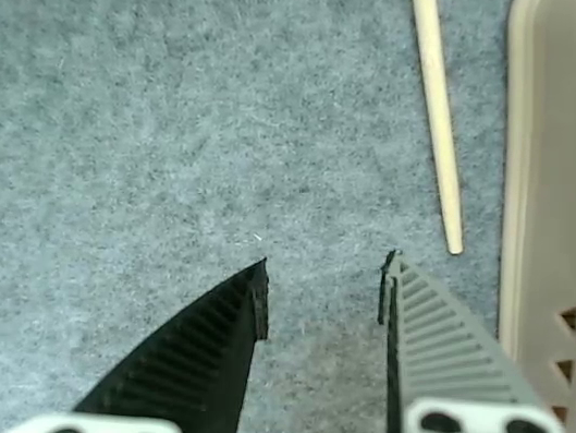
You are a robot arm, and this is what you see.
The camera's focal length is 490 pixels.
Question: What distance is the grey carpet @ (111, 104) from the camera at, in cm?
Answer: about 13.7 cm

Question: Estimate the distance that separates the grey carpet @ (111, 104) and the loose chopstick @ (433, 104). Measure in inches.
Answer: about 3.5 in

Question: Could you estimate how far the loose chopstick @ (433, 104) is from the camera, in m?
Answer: about 0.134 m

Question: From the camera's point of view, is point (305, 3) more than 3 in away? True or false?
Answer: true

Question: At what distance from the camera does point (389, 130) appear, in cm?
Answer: about 13.8 cm

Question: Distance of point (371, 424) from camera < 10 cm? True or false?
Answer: false

